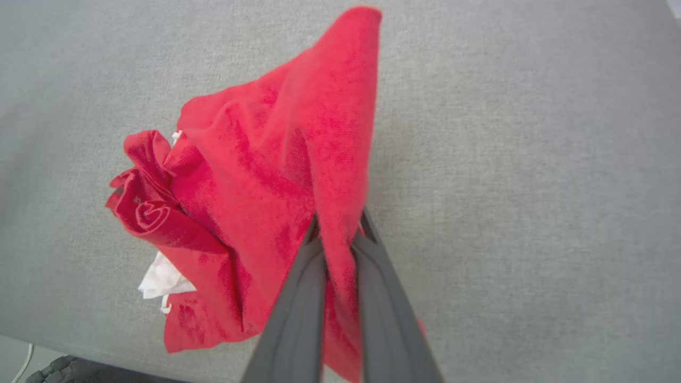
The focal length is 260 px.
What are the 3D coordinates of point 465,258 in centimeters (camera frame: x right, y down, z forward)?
(8.6, 4.7, 17.5)

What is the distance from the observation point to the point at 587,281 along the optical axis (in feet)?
0.537

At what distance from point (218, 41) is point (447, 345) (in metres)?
0.321

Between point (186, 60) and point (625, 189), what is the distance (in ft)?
1.230

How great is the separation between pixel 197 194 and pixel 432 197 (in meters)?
0.154

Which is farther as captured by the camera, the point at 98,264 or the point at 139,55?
the point at 139,55

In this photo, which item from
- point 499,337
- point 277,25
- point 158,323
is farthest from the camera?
point 277,25

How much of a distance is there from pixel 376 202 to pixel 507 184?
0.092 metres

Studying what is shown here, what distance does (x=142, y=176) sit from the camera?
6.53 inches

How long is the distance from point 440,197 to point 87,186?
0.300 meters

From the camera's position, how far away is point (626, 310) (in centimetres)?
15.8

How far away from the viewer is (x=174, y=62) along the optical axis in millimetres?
249

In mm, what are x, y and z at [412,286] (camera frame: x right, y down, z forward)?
(50, 66, 177)

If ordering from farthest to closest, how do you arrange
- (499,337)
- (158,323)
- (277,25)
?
(277,25), (158,323), (499,337)

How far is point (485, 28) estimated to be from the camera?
0.215 metres

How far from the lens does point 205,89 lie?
23.1 cm

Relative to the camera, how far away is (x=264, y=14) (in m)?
0.251

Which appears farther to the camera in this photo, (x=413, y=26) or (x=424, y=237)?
(x=413, y=26)

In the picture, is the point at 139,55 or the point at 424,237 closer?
the point at 424,237

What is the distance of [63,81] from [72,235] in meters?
0.179

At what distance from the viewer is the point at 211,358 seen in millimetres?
187

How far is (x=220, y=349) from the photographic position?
187mm

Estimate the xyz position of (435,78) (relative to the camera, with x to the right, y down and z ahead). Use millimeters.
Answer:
(77, -89, 206)
